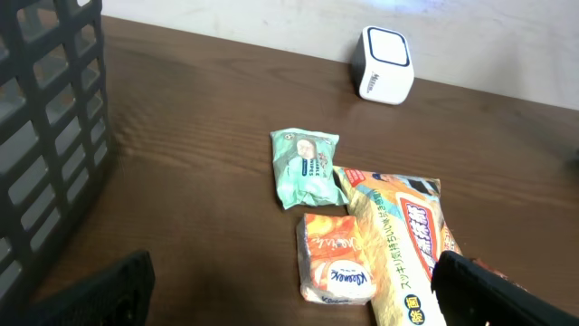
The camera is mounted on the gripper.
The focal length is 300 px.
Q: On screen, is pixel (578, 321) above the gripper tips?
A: no
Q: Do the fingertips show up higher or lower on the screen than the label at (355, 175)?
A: lower
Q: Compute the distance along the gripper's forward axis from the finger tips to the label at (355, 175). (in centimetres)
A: 20.7
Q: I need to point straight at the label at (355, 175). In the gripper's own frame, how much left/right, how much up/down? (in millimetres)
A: right: 69; down: 78
